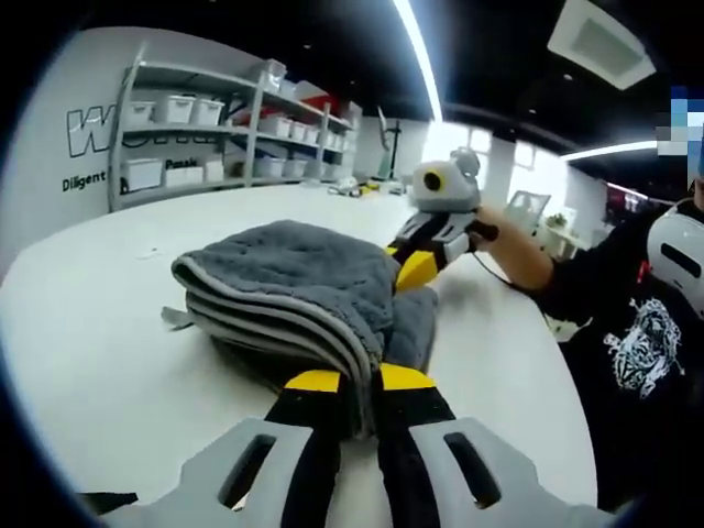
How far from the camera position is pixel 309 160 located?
3.909 meters

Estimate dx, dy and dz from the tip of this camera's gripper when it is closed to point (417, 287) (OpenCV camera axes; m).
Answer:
(0.060, -0.028, 0.089)

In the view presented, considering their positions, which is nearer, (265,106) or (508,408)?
(508,408)

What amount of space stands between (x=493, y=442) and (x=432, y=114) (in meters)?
6.200

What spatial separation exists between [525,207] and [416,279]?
1.156 metres

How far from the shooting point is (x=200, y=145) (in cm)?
207.2

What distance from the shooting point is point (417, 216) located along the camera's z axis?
0.306 m

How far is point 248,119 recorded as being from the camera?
2533 millimetres

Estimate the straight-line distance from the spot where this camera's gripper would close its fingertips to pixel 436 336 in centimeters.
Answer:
12.3

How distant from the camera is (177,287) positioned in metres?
0.214

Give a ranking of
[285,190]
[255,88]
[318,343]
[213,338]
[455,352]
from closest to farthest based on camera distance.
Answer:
[318,343] → [213,338] → [455,352] → [285,190] → [255,88]

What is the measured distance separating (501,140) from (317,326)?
6591 millimetres

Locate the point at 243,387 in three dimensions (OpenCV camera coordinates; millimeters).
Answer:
(-75, 83, 128)

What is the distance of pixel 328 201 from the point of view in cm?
91.2

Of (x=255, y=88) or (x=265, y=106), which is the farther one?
(x=265, y=106)

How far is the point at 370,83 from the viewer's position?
360.0 centimetres

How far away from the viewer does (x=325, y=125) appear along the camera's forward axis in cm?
323.2

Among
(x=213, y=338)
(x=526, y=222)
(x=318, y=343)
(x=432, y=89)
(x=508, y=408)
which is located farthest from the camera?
(x=432, y=89)

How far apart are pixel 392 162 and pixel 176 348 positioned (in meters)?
2.301

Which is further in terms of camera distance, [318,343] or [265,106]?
[265,106]

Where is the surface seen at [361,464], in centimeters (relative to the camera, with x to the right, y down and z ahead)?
(0.3, 10.9, 9.2)

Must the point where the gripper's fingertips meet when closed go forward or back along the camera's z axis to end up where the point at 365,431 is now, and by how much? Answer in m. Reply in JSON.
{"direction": "back", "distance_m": 0.026}

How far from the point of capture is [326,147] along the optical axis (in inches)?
141.71

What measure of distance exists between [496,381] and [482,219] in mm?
202

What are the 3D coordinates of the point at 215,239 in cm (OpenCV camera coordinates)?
(-25.9, -4.5, 37.3)

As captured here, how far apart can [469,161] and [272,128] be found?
2.983m

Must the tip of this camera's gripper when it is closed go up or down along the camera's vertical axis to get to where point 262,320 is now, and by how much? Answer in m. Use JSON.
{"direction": "up", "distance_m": 0.022}
